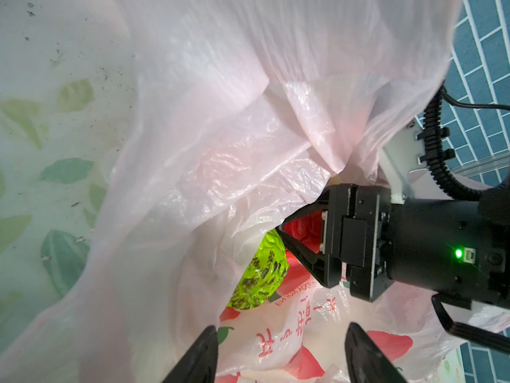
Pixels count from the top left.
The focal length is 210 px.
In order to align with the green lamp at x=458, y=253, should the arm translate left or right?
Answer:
Right, I think.
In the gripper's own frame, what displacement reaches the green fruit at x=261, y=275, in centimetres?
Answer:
In the end effector's own frame, reaching the green fruit at x=261, y=275 takes a move of 1.2cm left, 2.2cm down and 5.8cm forward.
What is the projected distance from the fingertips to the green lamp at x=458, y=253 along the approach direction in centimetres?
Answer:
The green lamp at x=458, y=253: 1.1cm.
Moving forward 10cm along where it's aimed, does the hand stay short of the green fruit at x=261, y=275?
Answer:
No.
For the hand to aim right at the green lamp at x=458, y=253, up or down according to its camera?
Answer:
Needs to go up.
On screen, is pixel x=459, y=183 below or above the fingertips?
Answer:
Pixel x=459, y=183 appears above the fingertips in the image.
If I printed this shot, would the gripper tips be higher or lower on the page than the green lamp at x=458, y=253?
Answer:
In the shot, the gripper tips appear lower than the green lamp at x=458, y=253.
